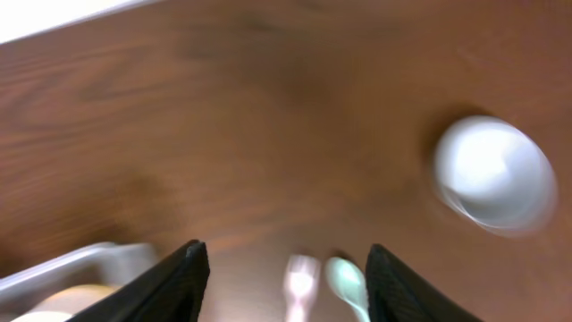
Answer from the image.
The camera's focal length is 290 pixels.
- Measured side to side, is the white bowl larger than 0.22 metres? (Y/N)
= N
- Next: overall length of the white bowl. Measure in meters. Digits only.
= 0.166
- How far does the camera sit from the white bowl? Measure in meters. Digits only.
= 0.365
